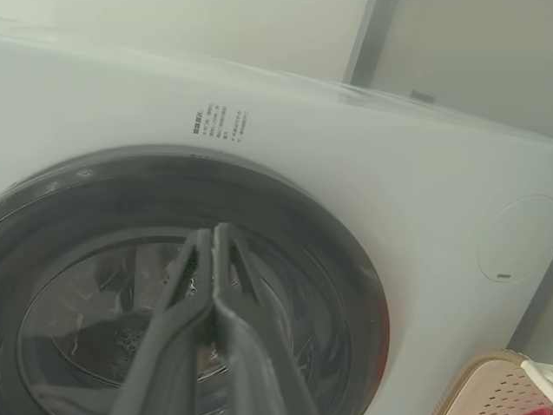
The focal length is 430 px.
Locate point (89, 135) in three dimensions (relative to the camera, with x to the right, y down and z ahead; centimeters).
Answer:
(-14.5, -5.6, 31.3)

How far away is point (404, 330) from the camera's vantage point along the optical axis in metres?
0.50

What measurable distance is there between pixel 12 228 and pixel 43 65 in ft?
0.41

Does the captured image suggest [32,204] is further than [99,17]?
No

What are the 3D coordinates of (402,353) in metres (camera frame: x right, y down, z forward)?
(0.140, 0.167, 0.516)

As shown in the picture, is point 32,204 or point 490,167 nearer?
point 32,204

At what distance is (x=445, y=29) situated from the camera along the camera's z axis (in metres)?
0.75

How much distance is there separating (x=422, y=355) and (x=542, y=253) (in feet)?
0.56

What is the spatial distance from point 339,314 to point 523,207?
21.6 cm

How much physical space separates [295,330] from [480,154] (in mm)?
245

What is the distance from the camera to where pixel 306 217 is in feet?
1.21

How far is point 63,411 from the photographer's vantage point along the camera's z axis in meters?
0.43

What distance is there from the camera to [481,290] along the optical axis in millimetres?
503

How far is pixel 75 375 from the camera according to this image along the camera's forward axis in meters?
0.46

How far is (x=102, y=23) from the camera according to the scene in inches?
28.93

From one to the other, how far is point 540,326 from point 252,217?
39.7 cm

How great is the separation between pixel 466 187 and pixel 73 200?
358 mm

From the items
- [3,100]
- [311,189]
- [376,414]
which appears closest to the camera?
[3,100]

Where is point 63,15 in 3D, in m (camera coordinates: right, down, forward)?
(-0.380, -0.346, 0.712)

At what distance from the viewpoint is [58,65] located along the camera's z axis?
0.29 m

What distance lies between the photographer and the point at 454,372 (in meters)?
0.56

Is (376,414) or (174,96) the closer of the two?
(174,96)

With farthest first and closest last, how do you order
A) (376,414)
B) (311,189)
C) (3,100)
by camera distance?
(376,414) → (311,189) → (3,100)
